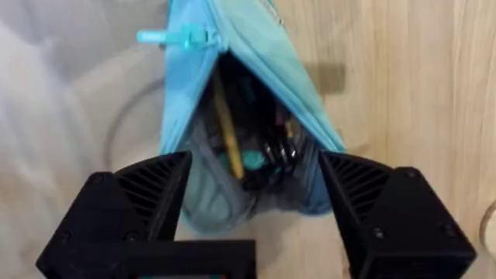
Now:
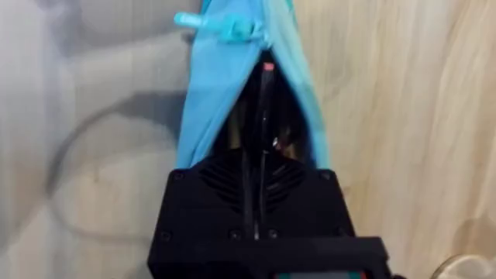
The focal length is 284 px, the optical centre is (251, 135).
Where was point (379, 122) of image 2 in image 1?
[388, 69]
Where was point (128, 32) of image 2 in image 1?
[111, 45]
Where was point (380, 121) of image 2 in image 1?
[388, 68]
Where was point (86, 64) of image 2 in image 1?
[84, 84]
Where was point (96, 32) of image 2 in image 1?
[84, 52]
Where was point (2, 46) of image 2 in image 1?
[14, 86]
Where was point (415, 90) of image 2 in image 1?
[424, 24]
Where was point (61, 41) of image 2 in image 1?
[58, 69]
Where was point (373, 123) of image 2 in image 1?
[381, 72]
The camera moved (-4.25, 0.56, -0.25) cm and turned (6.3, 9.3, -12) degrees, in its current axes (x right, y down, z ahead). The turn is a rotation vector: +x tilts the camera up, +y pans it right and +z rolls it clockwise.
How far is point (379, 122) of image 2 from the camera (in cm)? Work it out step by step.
Same point in image 1: (388, 69)
Lens distortion: small
Corrected for the turn = (388, 69) rotated by (-6.3, -9.3, 12) degrees = (340, 127)
Disparity in x = 340 - 379 = -39 px
Pixels from centre = 340 - 251 = 89 px
Depth = (focal length · move right - pixels from centre · move ahead) / disparity = (284 · (-4.25) - 89 · (-0.25)) / (-39) = (-1207 - (-22.25)) / (-39) = -1184.75 / (-39) = 30.4 cm
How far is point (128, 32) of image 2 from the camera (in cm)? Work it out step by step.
Same point in image 1: (111, 45)
Lens distortion: small
Corrected for the turn = (111, 45) rotated by (-6.3, -9.3, 12) degrees = (76, 38)
Disparity in x = 76 - 128 = -52 px
Pixels from centre = 76 - 251 = -175 px
Depth = (focal length · move right - pixels from centre · move ahead) / disparity = (284 · (-4.25) - (-175) · (-0.25)) / (-52) = (-1207 - 43.75) / (-52) = -1250.75 / (-52) = 24.1 cm
